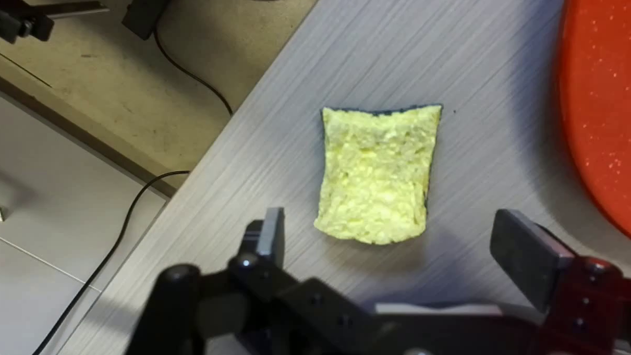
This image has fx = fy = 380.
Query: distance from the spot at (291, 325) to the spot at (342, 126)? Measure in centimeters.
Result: 9.2 cm
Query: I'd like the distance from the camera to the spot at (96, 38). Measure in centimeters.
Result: 109.6 cm
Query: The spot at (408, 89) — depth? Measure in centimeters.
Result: 17.3 cm
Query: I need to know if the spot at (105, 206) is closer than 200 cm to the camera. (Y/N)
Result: Y
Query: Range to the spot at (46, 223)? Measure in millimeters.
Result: 868 mm
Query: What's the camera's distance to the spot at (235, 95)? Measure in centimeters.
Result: 117.8 cm
